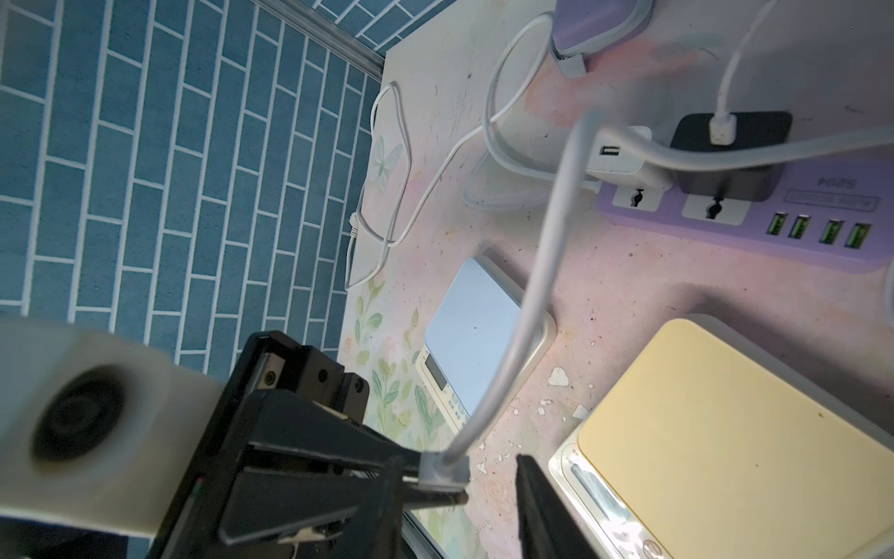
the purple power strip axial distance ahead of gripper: 4.6 inches
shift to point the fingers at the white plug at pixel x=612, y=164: right: 4.0 inches / up: 2.6 inches
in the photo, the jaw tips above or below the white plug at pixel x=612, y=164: below
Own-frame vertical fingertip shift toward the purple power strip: up
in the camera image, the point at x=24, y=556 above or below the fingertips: below
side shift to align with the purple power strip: right: 8.1 inches
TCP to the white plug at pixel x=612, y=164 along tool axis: 5.9 inches
